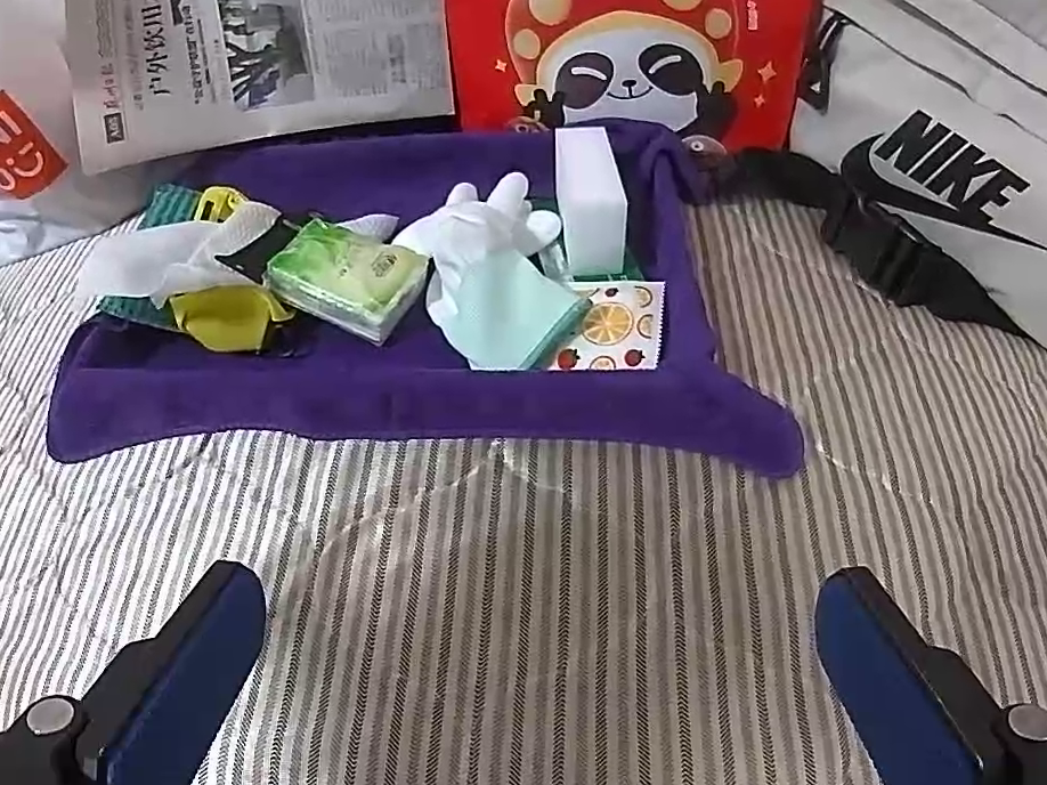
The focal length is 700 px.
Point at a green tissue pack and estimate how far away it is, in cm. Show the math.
Position in the image: (345, 276)
Opposite edges: (326, 321), (365, 234)
Span in pixels = √((365 - 326)² + (321 - 234)²) = 95 px
Physical span ≈ 5.2 cm
Distance = focal length × physical span / span in pixels = 700 × 5.2 / 95 = 38.3 cm
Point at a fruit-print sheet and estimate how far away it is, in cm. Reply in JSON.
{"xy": [613, 329], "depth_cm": 35.5}
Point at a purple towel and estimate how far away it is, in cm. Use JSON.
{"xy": [412, 415], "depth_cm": 32.6}
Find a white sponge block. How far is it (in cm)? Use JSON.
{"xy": [591, 208], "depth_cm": 36.0}
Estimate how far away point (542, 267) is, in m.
0.401
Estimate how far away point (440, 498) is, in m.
0.316
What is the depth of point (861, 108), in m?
0.378
